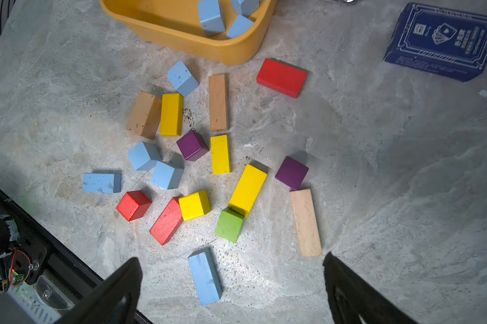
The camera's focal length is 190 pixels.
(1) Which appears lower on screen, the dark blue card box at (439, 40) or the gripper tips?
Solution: The gripper tips are lower in the image.
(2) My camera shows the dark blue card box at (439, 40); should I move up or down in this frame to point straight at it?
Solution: Up, toward the dark blue card box at (439, 40).
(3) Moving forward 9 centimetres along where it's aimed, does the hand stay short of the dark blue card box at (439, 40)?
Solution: Yes
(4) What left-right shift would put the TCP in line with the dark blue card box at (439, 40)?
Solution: Approximately 23.4 centimetres right.
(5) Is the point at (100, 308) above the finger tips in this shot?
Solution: No.
